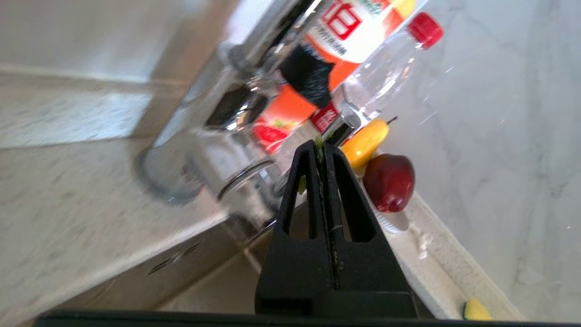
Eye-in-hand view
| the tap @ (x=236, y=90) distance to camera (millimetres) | 167 |
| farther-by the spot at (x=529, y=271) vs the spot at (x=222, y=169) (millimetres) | 273 |
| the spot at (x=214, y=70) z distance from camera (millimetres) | 167 |
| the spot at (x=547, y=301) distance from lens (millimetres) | 440 |
